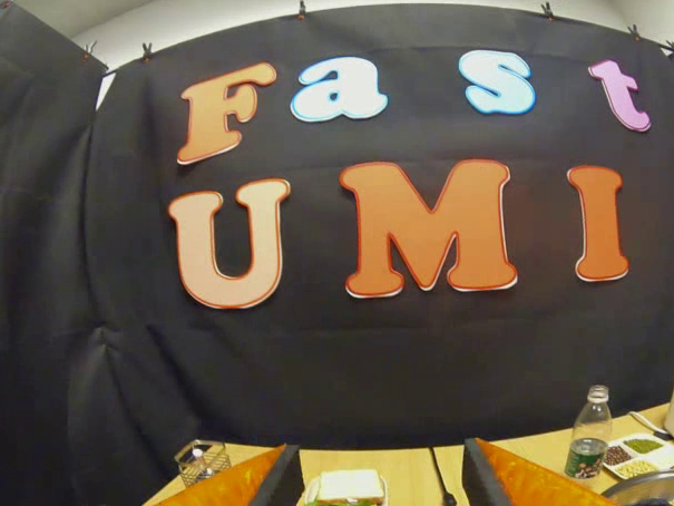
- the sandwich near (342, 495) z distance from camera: 40.4 centimetres
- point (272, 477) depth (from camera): 10.2 centimetres
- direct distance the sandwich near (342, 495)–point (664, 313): 81.6 centimetres
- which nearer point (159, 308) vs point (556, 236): Point (556, 236)
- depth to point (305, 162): 72.9 centimetres
